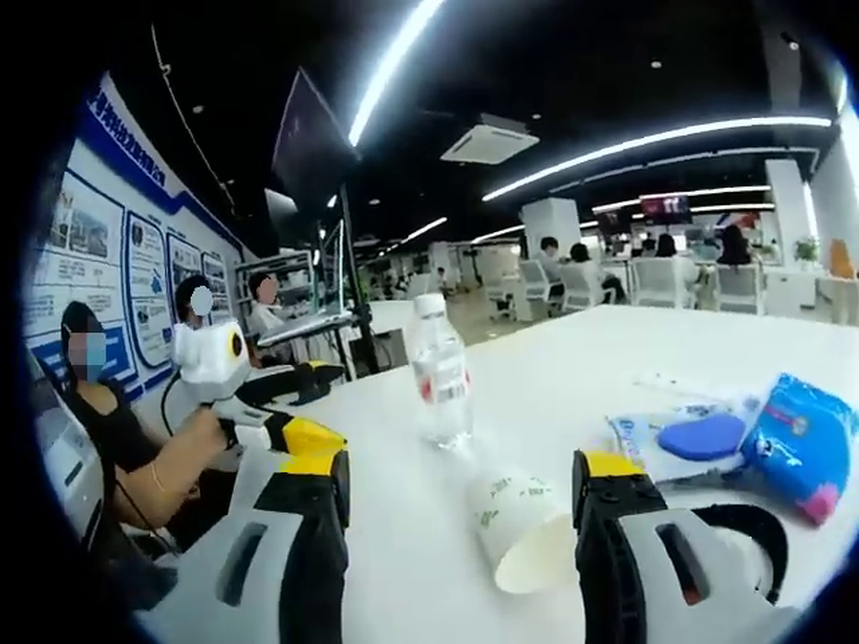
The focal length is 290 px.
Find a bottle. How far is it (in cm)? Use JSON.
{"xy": [436, 349], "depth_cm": 29.2}
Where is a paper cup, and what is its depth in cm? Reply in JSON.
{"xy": [524, 523], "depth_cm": 12.4}
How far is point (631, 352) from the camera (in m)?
0.509
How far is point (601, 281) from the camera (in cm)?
292.2
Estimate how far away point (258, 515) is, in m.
0.052
